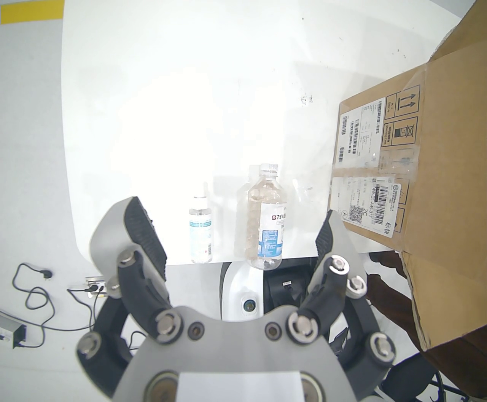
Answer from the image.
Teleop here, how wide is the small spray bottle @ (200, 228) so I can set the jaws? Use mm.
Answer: 37 millimeters
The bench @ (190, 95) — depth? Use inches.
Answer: 11.6 inches
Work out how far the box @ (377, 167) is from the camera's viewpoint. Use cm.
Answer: 26.3 centimeters
